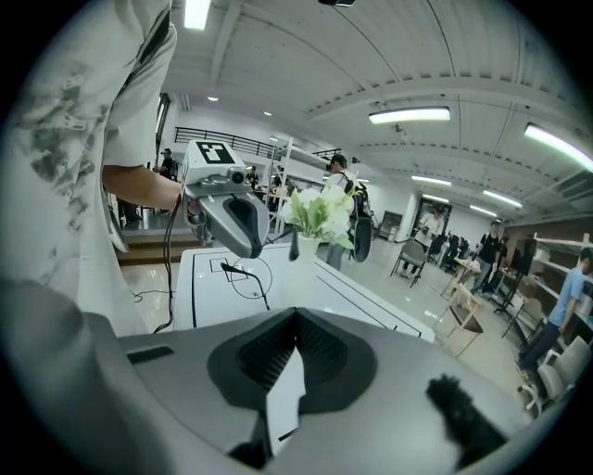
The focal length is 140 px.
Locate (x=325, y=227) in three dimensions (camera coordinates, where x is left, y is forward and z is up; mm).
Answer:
(-49, 255, 21)

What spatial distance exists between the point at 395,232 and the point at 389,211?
35.46 inches

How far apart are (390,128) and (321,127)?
5.398ft

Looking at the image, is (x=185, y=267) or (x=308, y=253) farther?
(x=185, y=267)

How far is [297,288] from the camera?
1.095ft

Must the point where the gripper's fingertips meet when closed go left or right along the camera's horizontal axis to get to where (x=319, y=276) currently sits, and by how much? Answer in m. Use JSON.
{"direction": "right", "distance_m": 0.089}

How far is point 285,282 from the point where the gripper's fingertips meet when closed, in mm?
247

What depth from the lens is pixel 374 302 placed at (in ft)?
1.459

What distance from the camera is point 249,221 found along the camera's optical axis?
201 millimetres

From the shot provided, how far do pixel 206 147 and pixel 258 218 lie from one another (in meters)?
0.146

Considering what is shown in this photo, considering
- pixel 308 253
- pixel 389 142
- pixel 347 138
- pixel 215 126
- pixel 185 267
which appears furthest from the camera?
pixel 215 126

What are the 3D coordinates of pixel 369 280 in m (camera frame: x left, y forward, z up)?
(-1.314, 2.407, -0.787)

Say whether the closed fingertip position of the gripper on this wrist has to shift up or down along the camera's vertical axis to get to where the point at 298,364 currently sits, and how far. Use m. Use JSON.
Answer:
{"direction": "down", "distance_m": 0.201}

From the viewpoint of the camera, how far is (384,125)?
2200mm

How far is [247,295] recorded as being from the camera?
0.392m

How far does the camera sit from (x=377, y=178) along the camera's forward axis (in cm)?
521.5

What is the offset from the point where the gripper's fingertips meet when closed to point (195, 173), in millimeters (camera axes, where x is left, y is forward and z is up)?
(134, 47, 141)

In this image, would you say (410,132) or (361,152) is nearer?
(410,132)

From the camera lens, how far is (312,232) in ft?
1.011

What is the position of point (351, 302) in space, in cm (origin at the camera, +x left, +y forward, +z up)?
(-17.8, 43.5, -21.9)

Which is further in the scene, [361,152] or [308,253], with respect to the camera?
[361,152]

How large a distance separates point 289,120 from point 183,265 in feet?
11.501

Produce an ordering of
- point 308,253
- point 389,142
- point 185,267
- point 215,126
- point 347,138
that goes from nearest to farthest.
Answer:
1. point 308,253
2. point 185,267
3. point 389,142
4. point 347,138
5. point 215,126

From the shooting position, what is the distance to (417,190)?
4.570 m

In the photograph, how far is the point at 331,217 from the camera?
25.3 cm

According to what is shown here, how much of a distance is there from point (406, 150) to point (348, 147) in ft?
5.265

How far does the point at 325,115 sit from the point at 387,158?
110.53 inches
